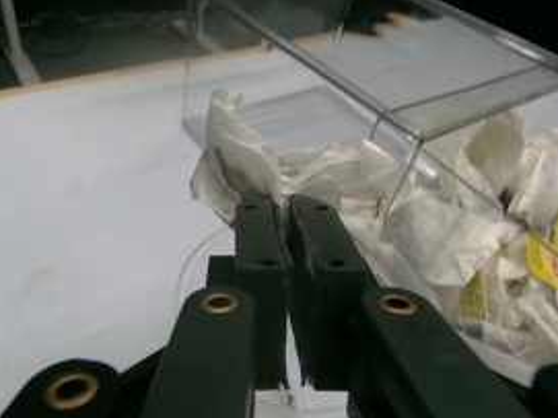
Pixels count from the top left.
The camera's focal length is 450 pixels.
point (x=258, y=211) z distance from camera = 4.0 inches
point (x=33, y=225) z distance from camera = 9.8 inches
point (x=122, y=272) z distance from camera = 9.4 inches
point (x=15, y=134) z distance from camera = 11.8 inches
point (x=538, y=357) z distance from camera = 7.8 inches
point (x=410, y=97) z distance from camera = 14.1 inches
